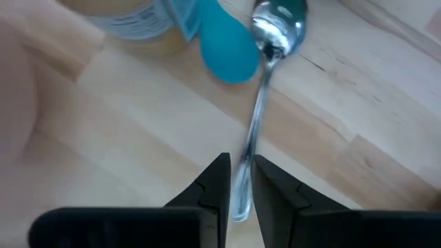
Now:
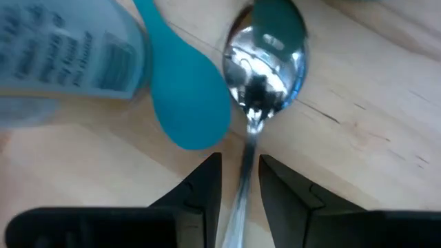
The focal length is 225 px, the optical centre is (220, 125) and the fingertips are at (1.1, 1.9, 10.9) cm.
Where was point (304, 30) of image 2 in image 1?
[306, 6]
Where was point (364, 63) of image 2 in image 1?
[344, 32]
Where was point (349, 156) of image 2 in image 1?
[332, 94]
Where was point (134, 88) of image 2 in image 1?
[193, 33]
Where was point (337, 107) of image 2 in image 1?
[325, 61]
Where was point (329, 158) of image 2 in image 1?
[317, 95]
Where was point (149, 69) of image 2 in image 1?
[200, 24]
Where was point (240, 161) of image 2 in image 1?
[254, 98]
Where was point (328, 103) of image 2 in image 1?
[318, 58]
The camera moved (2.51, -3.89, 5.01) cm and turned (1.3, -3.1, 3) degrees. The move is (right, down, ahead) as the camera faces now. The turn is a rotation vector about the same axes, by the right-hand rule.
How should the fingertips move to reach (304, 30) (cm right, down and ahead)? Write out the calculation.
Match in image 1: (306, 6)
Lens distortion: small
Corrected for the turn = (306, 6) rotated by (-1.3, 3.1, -3) degrees = (313, 5)
Parallax in y = 5 - 30 = -25 px
Pixels from centre = 5 - 125 = -120 px
Depth = (focal length * move down - pixels from centre * move ahead) / parallax = (225 * (-3.89) - (-120) * 5.01) / (-25) = (-875.25 - (-601.2)) / (-25) = -274.05 / (-25) = 11.0 cm
Right of the camera = (x - centre x) * depth / focal length = (304 - 220) * 11.0 / 225 = 4.1 cm
Down from the camera = (y - centre y) * depth / focal length = (30 - 125) * 11.0 / 225 = -4.6 cm
Offset = (right, down, depth) - fingertips = (4.1, -4.6, 11.0) - (1.1, 1.9, 10.9) = (3.0, -6.5, 0.1) cm
Between the fingers? no
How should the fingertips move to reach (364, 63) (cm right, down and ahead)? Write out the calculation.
Match in image 1: (344, 32)
Lens distortion: small
Corrected for the turn = (344, 32) rotated by (-1.3, 3.1, -3) degrees = (354, 28)
Parallax in y = 28 - 63 = -35 px
Pixels from centre = 28 - 125 = -97 px
Depth = (focal length * move down - pixels from centre * move ahead) / parallax = (225 * (-3.89) - (-97) * 5.01) / (-35) = (-875.25 - (-485.97)) / (-35) = -389.28 / (-35) = 11.1 cm
Right of the camera = (x - centre x) * depth / focal length = (364 - 220) * 11.1 / 225 = 7.1 cm
Down from the camera = (y - centre y) * depth / focal length = (63 - 125) * 11.1 / 225 = -3.1 cm
Offset = (right, down, depth) - fingertips = (7.1, -3.1, 11.1) - (1.1, 1.9, 10.9) = (6.0, -5.0, 0.2) cm
Between the fingers? no
